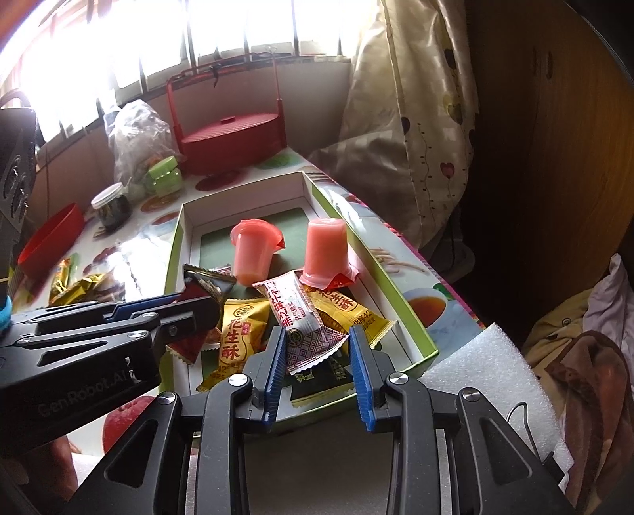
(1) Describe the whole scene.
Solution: A shallow box with a green rim holds shiny wrapped snacks and two pink cups, with a black and blue gripper in front of it. The table has a colorful printed cover and also holds a red basket, a red bowl, a jar and a clear plastic bag. Behind it are a bright barred window, a pale curtain and a dark wooden cabinet.
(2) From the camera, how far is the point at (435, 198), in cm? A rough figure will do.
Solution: 51
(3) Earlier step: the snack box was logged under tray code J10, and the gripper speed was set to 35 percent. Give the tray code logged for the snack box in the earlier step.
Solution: J10
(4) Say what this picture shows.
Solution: A black gripper with blue-tipped jaws reaches toward a shallow green-edged box of wrapped snacks and two pink cups on a cluttered table.
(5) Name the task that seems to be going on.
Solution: Picking up or sorting wrapped snacks
